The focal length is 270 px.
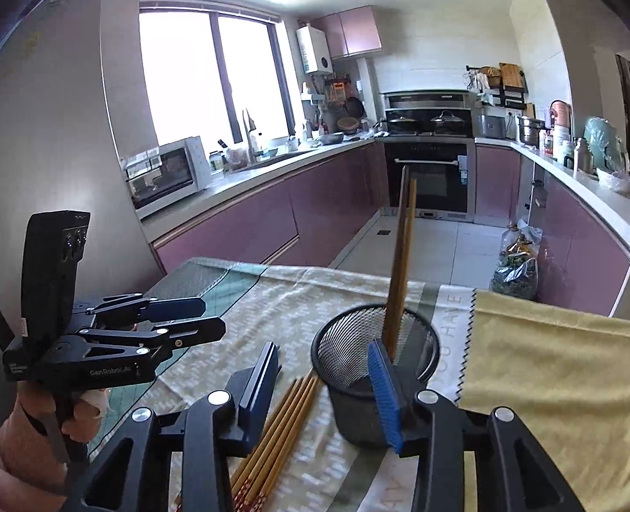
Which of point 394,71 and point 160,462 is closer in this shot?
point 160,462

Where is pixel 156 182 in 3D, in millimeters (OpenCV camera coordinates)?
(-614, -302, 875)

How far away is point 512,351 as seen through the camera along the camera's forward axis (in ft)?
0.717

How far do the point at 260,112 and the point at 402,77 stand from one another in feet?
4.975

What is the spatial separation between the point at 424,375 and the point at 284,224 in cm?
118.4

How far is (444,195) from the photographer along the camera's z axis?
214.2cm

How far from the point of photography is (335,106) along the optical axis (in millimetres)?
2501

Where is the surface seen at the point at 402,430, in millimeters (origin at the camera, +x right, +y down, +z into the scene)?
(25, 50, 61)

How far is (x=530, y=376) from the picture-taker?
184mm

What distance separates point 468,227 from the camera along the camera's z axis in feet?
6.768

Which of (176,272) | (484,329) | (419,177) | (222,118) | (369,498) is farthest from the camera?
(419,177)

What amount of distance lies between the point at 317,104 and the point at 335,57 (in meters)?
0.646

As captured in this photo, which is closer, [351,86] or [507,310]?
[507,310]

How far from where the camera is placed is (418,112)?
2.131m

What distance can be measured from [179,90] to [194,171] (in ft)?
2.916

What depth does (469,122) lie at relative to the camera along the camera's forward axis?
6.355ft

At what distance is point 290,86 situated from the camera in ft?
6.935

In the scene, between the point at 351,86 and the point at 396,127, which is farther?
the point at 351,86

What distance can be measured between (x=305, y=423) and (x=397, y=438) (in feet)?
0.609

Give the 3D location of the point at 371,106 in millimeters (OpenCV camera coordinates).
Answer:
(592, -1625, 2488)

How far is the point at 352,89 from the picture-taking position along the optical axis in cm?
249.0

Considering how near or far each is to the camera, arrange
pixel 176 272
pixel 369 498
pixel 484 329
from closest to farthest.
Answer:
pixel 369 498 → pixel 484 329 → pixel 176 272

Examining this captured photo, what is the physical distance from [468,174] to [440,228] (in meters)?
0.555
